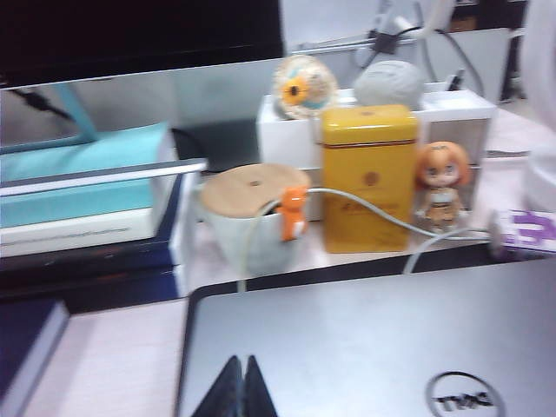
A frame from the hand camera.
Q: I wonder which is closer to the gripper fingertips, the silver laptop located at [456, 342] or the yellow container located at [367, 141].
(1) the yellow container
(2) the silver laptop
A: (2) the silver laptop
Q: how far in front of the tool tip is the book located at [31, 325], along the approach
(1) 0.31 metres
(2) 0.03 metres
(3) 0.15 metres
(4) 0.07 metres
A: (3) 0.15 metres
Q: How far sideways must you move the gripper to be aligned with the book located at [31, 325]?
(1) left by 0.19 metres
(2) right by 0.19 metres
A: (1) left by 0.19 metres
